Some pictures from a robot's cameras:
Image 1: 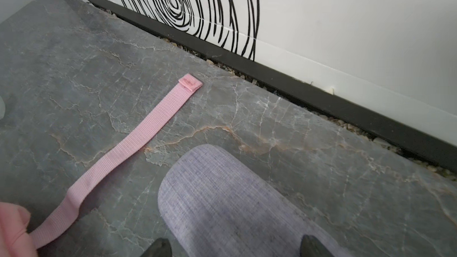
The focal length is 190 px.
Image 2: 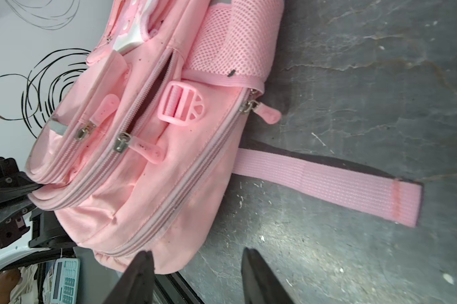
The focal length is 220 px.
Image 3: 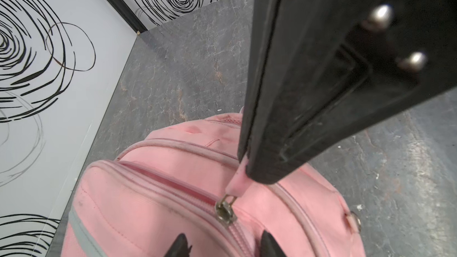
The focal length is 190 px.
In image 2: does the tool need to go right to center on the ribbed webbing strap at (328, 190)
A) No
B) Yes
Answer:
B) Yes
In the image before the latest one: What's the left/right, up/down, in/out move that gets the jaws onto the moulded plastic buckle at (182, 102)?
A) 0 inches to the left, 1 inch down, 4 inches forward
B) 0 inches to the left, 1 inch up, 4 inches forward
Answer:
B) 0 inches to the left, 1 inch up, 4 inches forward
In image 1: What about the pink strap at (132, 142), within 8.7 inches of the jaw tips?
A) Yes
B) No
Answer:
A) Yes
